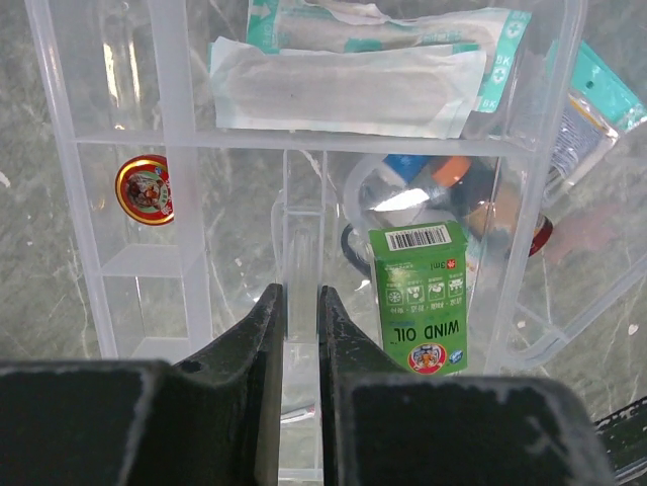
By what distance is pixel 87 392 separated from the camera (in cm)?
3.2

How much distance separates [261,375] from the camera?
2.94 inches

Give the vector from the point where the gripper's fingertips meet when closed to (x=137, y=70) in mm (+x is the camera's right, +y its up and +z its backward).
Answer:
(-118, 130, -99)

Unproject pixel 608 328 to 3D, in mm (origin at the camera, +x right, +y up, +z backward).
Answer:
(267, -77, -365)

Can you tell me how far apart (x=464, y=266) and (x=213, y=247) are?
0.247 m

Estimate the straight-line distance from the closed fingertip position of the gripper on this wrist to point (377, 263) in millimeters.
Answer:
23

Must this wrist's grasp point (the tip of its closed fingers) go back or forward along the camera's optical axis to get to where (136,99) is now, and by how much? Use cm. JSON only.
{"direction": "forward", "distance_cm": 10.6}

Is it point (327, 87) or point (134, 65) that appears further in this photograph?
point (134, 65)

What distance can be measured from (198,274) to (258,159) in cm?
19.4

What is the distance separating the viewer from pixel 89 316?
353mm

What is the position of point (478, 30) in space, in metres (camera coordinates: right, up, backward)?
(0.047, 0.064, -0.118)

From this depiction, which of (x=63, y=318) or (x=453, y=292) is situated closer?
(x=453, y=292)

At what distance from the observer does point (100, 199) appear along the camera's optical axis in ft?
0.877

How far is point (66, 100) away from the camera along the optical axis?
12.8 cm

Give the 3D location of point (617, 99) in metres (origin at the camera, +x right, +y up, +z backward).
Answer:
(0.232, 0.115, -0.308)

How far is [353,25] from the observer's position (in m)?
0.118

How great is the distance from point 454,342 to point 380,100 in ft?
0.303

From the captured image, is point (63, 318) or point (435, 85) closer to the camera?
point (435, 85)

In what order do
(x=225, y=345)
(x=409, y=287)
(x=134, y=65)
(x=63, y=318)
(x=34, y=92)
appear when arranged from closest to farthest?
(x=225, y=345) < (x=409, y=287) < (x=134, y=65) < (x=34, y=92) < (x=63, y=318)

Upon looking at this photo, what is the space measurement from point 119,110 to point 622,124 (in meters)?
0.384

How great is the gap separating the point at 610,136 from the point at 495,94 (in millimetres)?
279

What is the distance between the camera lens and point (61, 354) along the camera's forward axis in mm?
361

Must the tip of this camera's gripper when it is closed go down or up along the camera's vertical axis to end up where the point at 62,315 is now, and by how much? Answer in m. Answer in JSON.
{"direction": "down", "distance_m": 0.044}

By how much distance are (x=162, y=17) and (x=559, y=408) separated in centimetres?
13.6

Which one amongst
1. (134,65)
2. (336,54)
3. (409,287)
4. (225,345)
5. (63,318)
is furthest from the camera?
(63,318)

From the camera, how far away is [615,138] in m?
0.327

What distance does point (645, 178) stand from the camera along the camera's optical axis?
33.6cm
